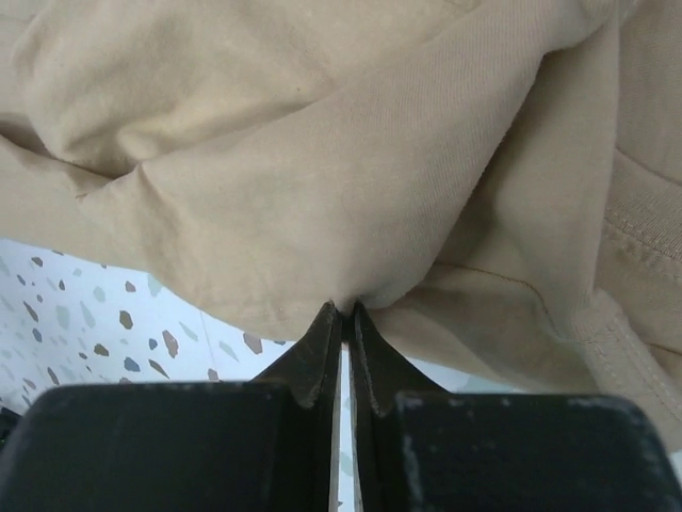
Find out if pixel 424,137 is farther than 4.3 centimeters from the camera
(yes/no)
yes

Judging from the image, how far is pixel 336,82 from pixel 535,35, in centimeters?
6.5

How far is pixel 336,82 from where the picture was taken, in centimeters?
13.5

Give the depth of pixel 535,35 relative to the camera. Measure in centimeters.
8.8

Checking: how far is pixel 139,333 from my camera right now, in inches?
10.5

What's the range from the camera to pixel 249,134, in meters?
0.135

